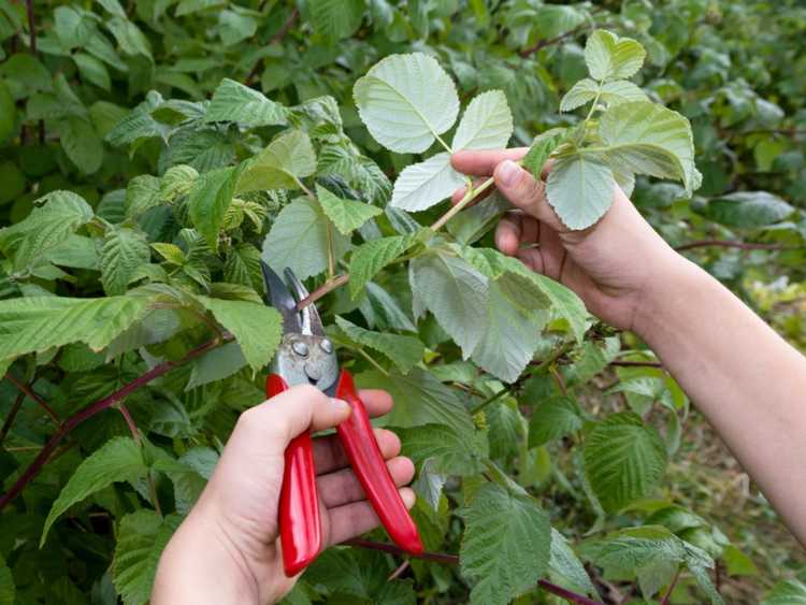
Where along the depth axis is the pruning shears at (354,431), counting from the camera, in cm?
81.4 cm
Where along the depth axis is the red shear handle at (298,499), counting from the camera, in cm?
75.9 cm
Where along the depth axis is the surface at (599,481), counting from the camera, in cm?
97.9 cm
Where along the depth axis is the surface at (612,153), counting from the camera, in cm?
78.6 cm
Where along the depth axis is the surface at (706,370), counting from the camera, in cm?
90.7 cm
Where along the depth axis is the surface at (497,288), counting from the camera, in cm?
82.3 cm
